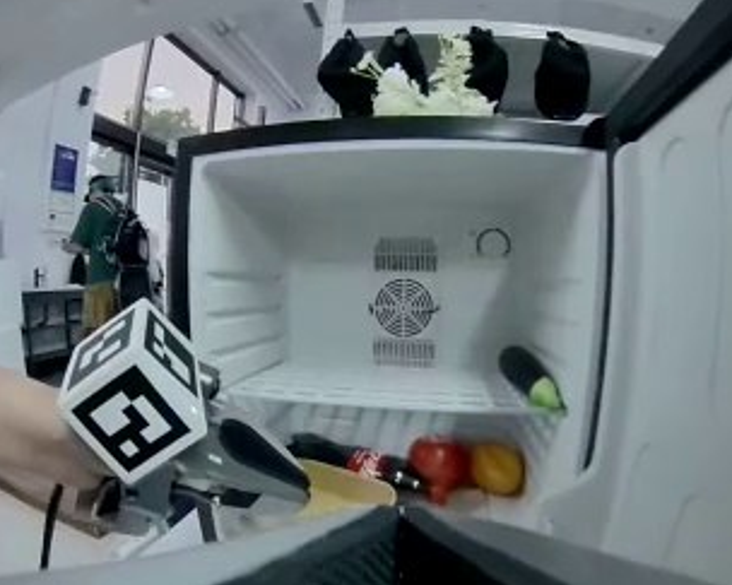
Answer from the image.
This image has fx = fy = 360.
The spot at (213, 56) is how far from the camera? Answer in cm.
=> 495.0 cm
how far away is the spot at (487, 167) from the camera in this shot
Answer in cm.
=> 32.9 cm
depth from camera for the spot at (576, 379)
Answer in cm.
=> 29.0 cm
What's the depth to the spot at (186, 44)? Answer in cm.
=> 450.9 cm
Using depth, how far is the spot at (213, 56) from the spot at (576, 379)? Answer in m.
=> 6.451 m
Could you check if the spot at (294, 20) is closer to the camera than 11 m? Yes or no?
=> yes
